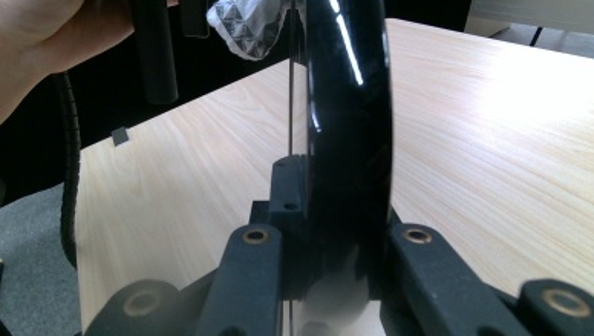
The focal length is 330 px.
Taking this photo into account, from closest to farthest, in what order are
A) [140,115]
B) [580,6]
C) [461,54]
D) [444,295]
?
1. [444,295]
2. [461,54]
3. [140,115]
4. [580,6]

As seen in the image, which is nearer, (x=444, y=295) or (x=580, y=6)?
(x=444, y=295)

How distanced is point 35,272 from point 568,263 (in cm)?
154.0

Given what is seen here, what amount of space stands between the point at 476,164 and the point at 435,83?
160 millimetres

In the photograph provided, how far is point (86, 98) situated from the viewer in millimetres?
935

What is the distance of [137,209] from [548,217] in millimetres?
370

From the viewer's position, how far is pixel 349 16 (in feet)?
0.20

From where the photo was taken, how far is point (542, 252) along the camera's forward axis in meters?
0.24

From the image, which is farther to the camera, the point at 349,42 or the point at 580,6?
the point at 580,6

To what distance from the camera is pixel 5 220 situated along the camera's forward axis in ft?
4.80

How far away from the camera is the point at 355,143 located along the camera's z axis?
0.209 ft

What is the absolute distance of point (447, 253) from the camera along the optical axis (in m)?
0.07

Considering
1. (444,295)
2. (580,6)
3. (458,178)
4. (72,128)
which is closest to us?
(444,295)

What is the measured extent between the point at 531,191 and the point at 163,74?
30.5cm

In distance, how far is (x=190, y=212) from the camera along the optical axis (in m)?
0.33

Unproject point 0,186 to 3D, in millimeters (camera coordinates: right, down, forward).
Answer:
(-293, 18, 319)

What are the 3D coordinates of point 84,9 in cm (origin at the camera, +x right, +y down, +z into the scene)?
(-13.2, -9.9, 20.2)

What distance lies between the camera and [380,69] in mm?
62

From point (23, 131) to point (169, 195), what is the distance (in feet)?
3.36

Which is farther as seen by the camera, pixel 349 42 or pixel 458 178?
pixel 458 178

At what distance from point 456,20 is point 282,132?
107.2cm

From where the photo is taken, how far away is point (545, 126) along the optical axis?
0.33 meters

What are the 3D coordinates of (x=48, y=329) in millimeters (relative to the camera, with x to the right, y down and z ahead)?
(-780, 504, 1023)
